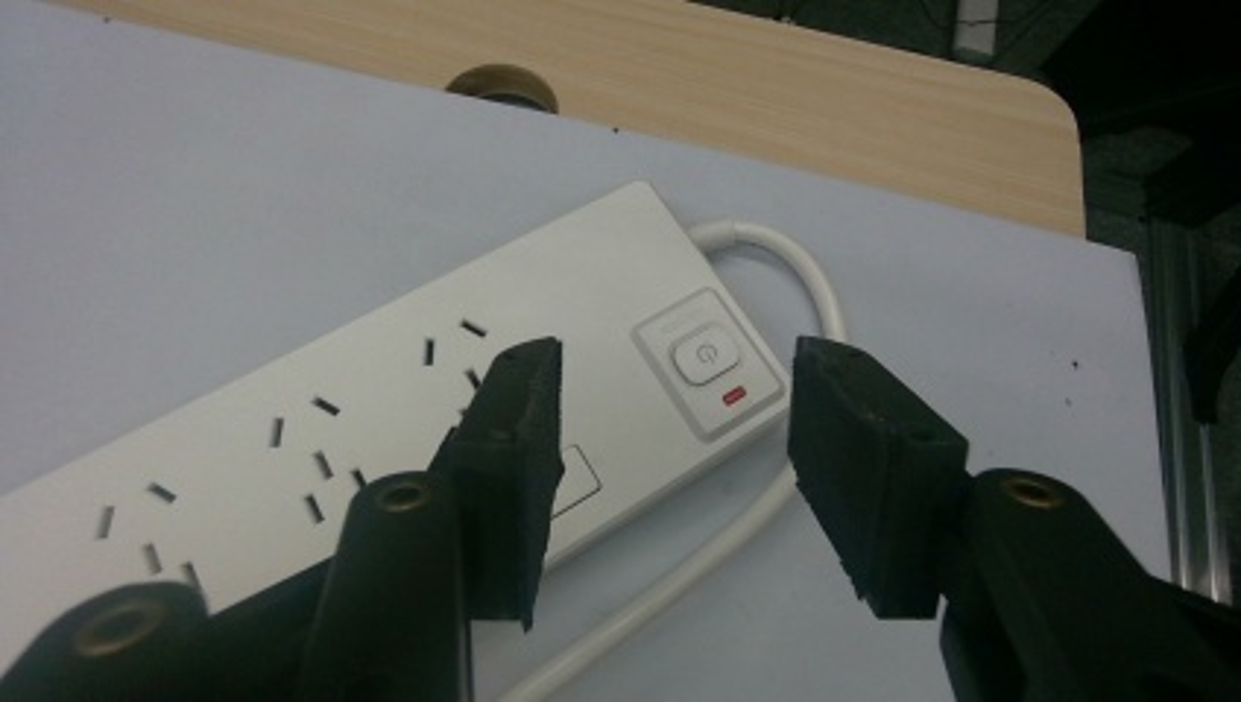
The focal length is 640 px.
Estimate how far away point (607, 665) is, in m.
0.17
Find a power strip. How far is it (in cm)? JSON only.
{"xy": [364, 425], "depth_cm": 16.8}
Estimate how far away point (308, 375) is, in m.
0.17
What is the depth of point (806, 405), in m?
0.10
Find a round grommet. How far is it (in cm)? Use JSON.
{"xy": [501, 83], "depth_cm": 27.4}
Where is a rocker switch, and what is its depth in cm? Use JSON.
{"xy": [703, 358], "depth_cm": 17.7}
